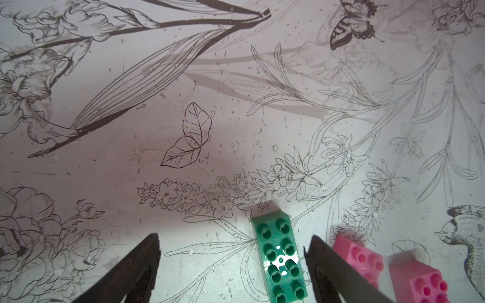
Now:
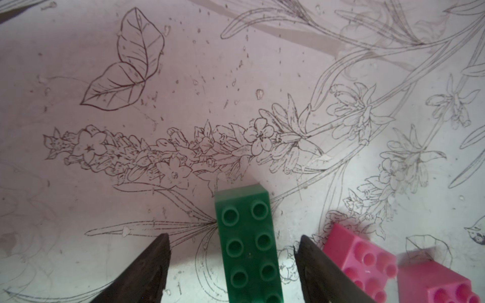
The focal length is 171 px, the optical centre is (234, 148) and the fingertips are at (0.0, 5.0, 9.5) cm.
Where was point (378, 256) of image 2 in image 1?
[369, 256]
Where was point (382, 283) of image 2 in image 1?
[375, 276]
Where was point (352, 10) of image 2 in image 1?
[329, 89]
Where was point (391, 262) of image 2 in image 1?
[379, 260]
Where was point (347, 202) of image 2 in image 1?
[344, 219]
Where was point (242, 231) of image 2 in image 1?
[275, 243]
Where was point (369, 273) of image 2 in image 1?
[365, 269]
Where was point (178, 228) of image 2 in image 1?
[227, 246]
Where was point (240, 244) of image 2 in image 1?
[275, 253]
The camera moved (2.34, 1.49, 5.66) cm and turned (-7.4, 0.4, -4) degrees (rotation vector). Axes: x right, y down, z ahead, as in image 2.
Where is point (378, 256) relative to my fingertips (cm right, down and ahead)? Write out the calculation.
In image 1: (369, 256)
Lens distortion: small
With the camera's turn undone = (369, 256) rotated by (7.4, -0.4, 4) degrees = (351, 235)
Parallax in x = 351 - 378 = -27 px
Pixels from centre = 351 - 234 = 117 px
Depth = (focal length * move right - pixels from centre * move ahead) / parallax = (171 * 2.34 - 117 * 5.66) / (-27) = (400.14 - 662.22) / (-27) = -262.08 / (-27) = 9.7 cm
Right of the camera ≈ 8.2 cm
Down from the camera ≈ 5.8 cm
Offset = (right, down, depth) - fingertips = (8.2, 5.8, 9.7) - (0.0, 5.0, 9.5) = (8.2, 0.8, 0.2) cm
If I closed now, would that point be between the fingertips? no
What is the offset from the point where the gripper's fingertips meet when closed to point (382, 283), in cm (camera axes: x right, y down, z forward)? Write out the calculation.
In image 1: (375, 276)
Lens distortion: small
With the camera's turn undone = (375, 276) rotated by (7.4, -0.4, 4) degrees = (354, 252)
Parallax in y = 252 - 283 = -31 px
Pixels from centre = 252 - 148 = 104 px
Depth = (focal length * move down - pixels from centre * move ahead) / parallax = (171 * 1.49 - 104 * 5.66) / (-31) = (254.79 - 588.64) / (-31) = -333.85 / (-31) = 10.8 cm
Right of the camera ≈ 9.4 cm
Down from the camera ≈ 8.1 cm
Offset = (right, down, depth) - fingertips = (9.4, 8.1, 10.8) - (0.0, 5.0, 9.5) = (9.4, 3.1, 1.3) cm
If I closed now, would that point be between the fingertips? no
